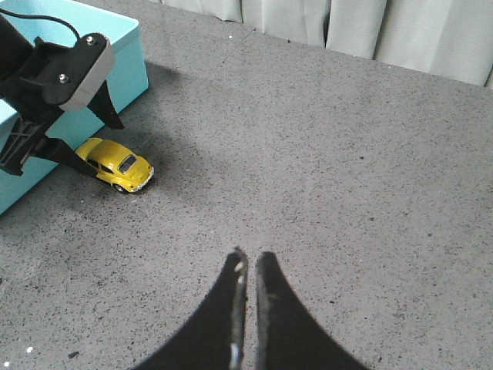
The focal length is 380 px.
In the direction the gripper is pointing, how far off is the car?
Options: 168 mm | 89 mm | 317 mm
=> 317 mm
Determine whether the car is positioned to the right of the gripper in the frame.
Options: Yes | No
=> No
